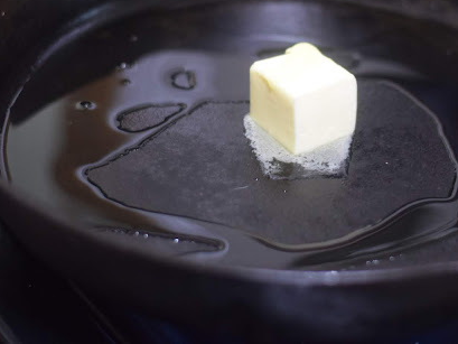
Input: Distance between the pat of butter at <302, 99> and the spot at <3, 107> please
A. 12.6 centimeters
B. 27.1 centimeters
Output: A
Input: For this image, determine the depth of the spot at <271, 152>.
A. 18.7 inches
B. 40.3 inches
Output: A
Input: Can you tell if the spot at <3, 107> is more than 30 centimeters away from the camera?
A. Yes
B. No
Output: A
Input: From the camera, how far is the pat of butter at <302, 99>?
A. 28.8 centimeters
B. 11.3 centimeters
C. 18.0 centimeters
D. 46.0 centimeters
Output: D
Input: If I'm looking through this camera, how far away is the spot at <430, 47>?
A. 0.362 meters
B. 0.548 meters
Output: B
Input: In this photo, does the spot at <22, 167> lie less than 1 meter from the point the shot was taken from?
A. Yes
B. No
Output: A
